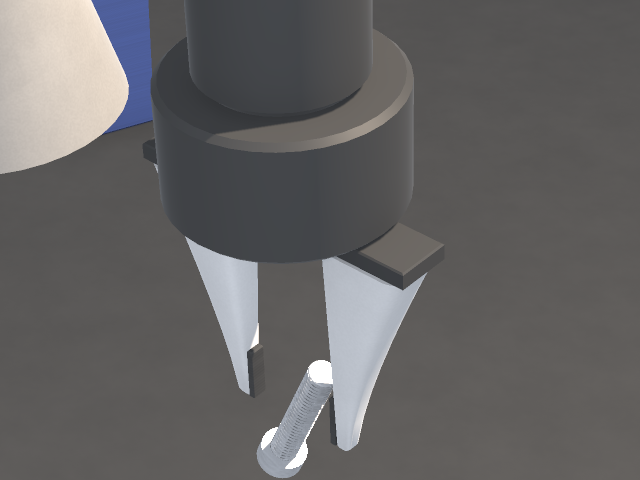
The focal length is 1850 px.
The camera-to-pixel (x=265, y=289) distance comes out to 1.93 m.
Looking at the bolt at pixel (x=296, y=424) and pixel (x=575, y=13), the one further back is pixel (x=575, y=13).
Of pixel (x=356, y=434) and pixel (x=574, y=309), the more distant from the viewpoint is pixel (x=574, y=309).
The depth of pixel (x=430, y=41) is 2.41 m.
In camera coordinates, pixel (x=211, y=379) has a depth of 1.80 m.
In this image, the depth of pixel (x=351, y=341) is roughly 0.53 m.
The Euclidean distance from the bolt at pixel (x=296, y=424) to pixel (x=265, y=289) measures 1.35 m.
